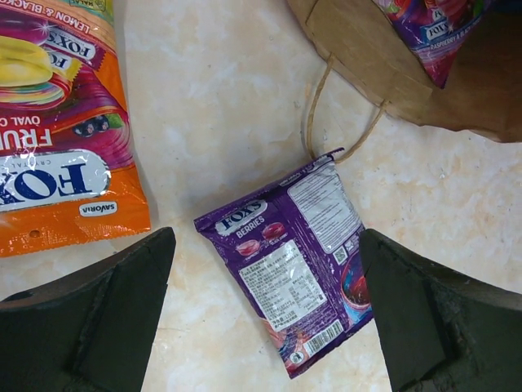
1. Tell me the coordinates of the purple packet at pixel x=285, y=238 in the camera's frame of reference, where the axes are x right, y down, z forward, in centimeters.
(1.6, 3.2, 24.5)
